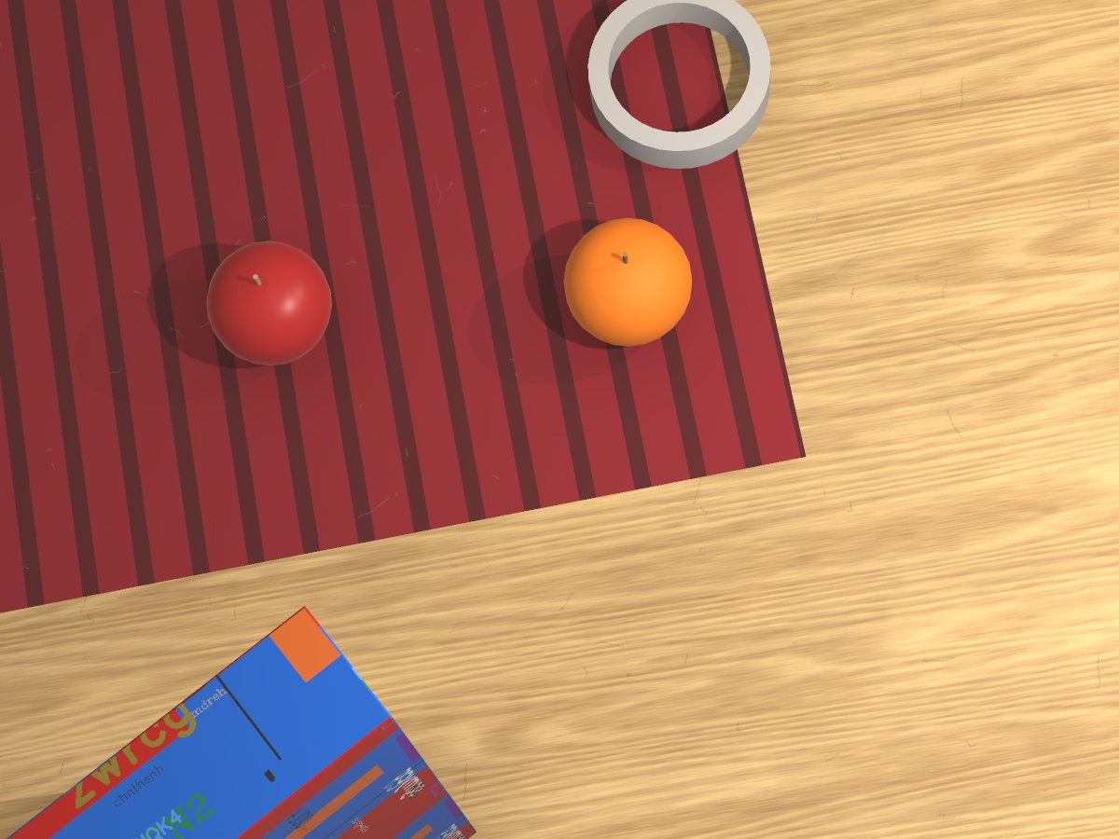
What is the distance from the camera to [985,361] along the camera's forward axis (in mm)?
1262

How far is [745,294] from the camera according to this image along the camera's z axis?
1281 millimetres

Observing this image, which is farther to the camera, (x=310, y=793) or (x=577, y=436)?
(x=577, y=436)

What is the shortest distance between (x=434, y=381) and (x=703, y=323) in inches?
5.73

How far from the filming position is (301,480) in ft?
4.154

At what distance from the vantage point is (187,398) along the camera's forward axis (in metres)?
1.283

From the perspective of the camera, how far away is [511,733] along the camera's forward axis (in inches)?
48.05

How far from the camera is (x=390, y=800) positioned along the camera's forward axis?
100.8 centimetres

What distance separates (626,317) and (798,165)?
147 millimetres

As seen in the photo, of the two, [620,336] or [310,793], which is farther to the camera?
[620,336]

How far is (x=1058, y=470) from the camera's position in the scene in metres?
1.242

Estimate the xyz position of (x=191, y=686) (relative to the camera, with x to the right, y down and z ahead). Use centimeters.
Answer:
(-18.8, 13.7, 123.8)

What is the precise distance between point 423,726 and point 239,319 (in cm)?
22.8

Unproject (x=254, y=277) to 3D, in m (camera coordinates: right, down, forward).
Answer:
(-0.155, -0.072, 1.226)

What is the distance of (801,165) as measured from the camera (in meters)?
1.301

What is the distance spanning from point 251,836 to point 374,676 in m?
0.341

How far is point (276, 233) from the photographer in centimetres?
130.8

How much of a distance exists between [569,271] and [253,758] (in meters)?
0.420

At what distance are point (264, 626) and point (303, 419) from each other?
11.3 centimetres

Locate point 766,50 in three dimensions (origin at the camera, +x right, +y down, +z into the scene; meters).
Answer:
(0.111, -0.197, 1.295)
